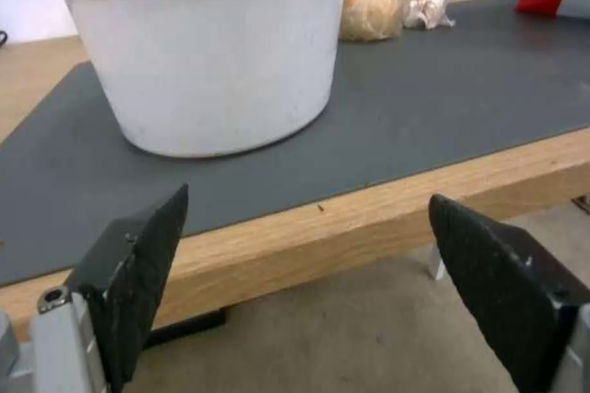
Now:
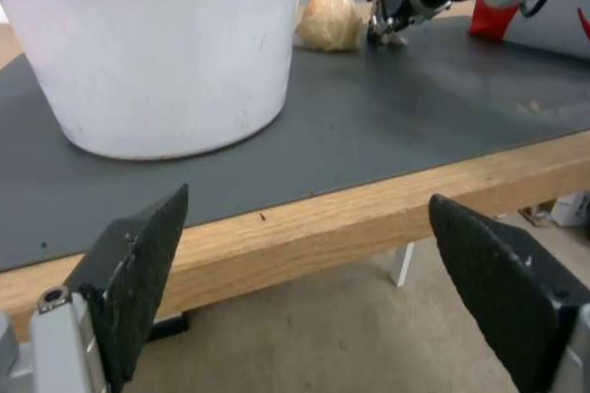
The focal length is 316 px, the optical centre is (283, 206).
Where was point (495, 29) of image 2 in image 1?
[547, 4]
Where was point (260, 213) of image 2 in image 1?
[318, 205]
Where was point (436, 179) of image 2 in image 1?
[495, 164]
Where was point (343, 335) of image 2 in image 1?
[379, 330]
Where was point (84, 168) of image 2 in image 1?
[144, 168]
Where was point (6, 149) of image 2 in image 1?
[73, 153]
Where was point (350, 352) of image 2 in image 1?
[388, 347]
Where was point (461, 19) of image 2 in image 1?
out of view
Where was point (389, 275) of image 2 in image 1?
[427, 269]
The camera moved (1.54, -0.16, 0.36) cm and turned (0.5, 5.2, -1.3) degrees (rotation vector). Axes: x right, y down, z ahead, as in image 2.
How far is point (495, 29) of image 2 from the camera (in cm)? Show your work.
Match in image 1: (547, 4)
Lens distortion: small, but non-square pixels can throw off triangulation
Estimated depth ≈ 48.6 cm
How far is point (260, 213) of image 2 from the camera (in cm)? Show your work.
Match in image 1: (318, 205)
Lens distortion: small
With the camera's turn undone = (318, 205) rotated by (-0.5, -5.2, 1.3) degrees = (289, 208)
Shift in x = 289 - 260 = 29 px
Pixels from centre = 289 - 283 = 6 px
Depth = (focal length * move right - pixels from centre * move ahead) / shift = (316 * 1.54 - 6 * 0.36) / 29 = (486.64 - 2.16) / 29 = 484.48 / 29 = 16.7 cm
